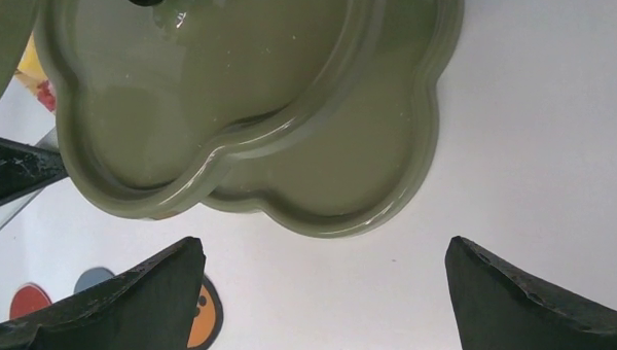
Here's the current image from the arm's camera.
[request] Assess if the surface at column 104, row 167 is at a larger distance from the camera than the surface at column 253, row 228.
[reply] Nope
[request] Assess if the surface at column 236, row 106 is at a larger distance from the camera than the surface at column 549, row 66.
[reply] Nope
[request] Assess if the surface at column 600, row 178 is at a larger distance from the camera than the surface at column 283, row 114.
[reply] Yep
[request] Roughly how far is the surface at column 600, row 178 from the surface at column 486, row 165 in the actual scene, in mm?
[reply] 66 mm
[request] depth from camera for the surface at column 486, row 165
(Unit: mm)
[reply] 290 mm
